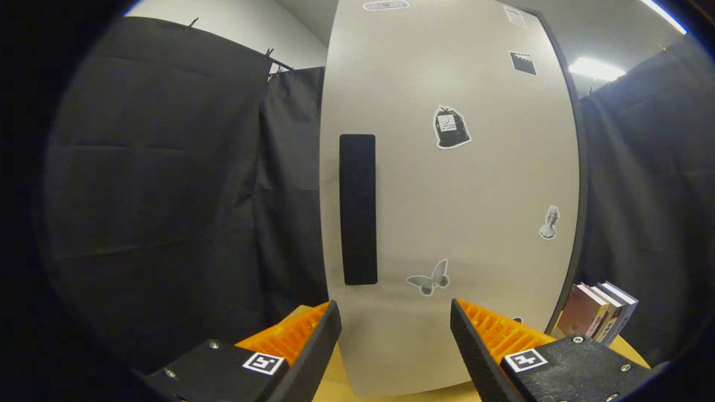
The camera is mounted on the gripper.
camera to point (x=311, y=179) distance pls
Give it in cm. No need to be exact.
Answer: 99
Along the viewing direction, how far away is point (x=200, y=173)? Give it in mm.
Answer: 809
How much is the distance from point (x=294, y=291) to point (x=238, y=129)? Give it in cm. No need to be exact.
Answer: 85
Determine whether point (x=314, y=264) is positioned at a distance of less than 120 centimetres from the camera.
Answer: yes
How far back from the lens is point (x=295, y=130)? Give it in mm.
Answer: 1060
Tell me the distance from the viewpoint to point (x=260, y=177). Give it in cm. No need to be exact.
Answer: 103
